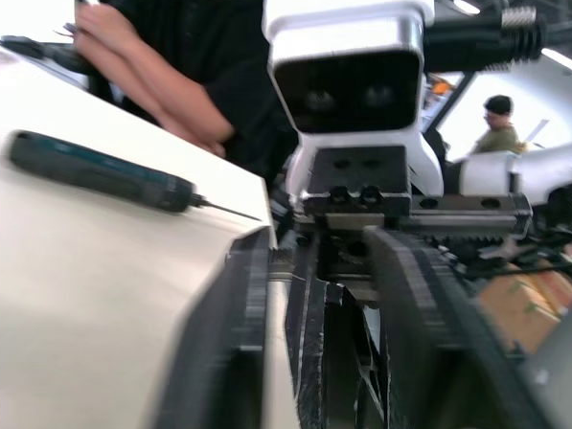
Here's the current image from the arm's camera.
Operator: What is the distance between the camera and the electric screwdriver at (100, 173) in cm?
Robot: approx. 37.2 centimeters
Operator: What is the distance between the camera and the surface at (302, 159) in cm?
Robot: approx. 14.8 centimeters
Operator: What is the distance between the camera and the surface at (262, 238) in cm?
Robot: approx. 9.0 centimeters
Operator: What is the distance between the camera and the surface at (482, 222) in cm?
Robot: approx. 12.3 centimeters
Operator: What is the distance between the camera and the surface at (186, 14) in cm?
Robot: approx. 87.6 centimeters
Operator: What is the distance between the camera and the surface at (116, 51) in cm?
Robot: approx. 83.4 centimeters
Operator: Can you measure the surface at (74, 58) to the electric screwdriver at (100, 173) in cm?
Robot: approx. 64.1 centimeters
